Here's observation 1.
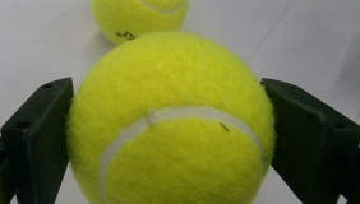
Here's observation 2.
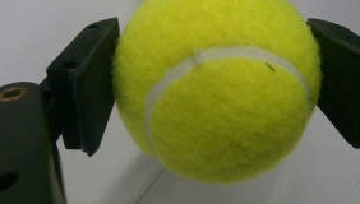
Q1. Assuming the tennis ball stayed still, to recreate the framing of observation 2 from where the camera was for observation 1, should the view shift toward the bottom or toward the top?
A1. toward the bottom

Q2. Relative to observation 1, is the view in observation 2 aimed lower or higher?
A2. lower

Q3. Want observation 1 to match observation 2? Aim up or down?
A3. down

